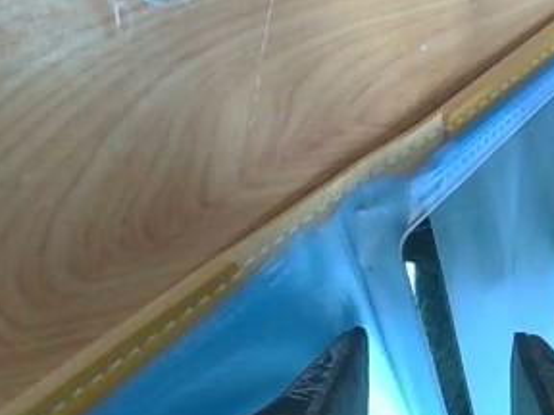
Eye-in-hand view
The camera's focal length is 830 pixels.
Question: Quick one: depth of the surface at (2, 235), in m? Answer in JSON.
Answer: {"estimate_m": 0.108}

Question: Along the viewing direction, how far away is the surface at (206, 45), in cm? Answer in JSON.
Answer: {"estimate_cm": 11.4}

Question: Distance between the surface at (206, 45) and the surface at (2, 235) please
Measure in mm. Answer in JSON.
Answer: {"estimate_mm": 35}

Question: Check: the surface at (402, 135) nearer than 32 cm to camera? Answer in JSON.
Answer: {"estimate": true}

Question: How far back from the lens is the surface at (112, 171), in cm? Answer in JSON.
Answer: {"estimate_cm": 11.3}

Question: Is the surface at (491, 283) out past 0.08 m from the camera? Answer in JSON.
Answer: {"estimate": true}

